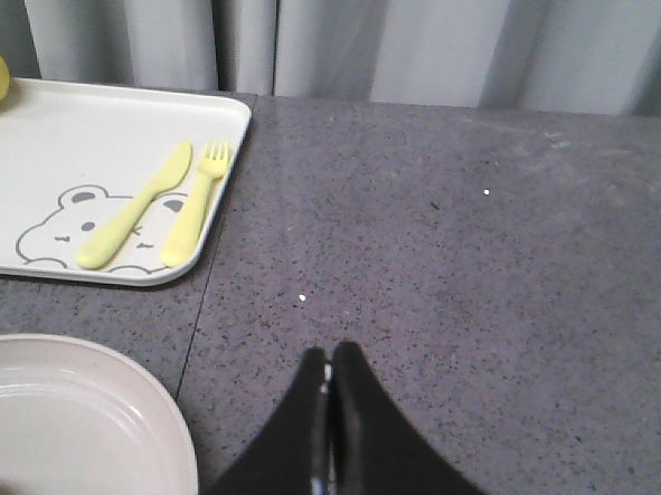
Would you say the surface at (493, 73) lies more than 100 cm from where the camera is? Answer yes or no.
No

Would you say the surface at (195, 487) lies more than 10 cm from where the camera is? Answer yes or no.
Yes

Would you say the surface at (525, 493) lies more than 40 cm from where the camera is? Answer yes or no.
No

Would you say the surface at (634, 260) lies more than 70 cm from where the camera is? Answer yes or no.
No

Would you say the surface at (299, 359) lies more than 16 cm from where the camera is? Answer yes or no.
Yes

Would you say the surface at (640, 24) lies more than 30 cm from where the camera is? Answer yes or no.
Yes

